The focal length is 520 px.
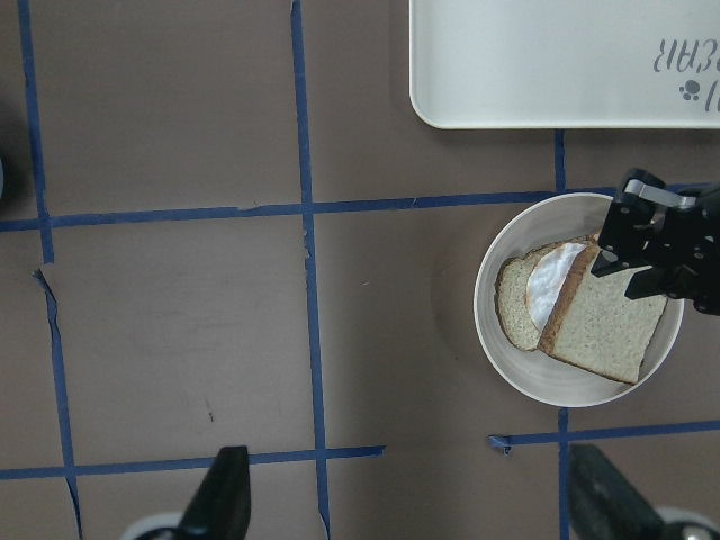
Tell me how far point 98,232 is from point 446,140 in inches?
13.11

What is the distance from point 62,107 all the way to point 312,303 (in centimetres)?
28.7

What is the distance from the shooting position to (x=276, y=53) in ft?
1.555

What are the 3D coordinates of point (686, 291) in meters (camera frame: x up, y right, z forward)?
(-0.013, 0.208, 0.334)

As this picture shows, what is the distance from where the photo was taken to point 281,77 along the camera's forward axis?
1.562ft

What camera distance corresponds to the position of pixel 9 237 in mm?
477

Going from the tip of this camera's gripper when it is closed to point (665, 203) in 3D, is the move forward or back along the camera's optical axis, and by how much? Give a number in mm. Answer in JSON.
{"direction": "forward", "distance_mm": 130}

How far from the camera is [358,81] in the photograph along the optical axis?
479mm

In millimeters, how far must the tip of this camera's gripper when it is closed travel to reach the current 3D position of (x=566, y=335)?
337

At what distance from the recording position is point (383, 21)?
475mm

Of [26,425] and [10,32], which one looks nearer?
[10,32]

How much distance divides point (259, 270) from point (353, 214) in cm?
10.3

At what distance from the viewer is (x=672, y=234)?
302 millimetres

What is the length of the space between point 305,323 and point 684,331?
14.72 inches

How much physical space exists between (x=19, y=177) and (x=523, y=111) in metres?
0.466

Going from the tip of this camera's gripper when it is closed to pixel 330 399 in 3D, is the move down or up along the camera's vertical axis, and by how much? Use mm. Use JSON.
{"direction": "down", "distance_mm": 66}

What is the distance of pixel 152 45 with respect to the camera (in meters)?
0.469

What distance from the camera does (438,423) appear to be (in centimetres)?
51.1

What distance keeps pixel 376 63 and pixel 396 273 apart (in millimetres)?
195

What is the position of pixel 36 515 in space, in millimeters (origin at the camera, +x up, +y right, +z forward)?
(-236, -316, 501)

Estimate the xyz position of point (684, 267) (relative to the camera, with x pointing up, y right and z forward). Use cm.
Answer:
(0.3, 19.6, 31.7)

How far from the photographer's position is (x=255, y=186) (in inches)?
19.04

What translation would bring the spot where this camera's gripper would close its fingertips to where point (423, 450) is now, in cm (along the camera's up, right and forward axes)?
(-11.8, 4.7, 35.3)
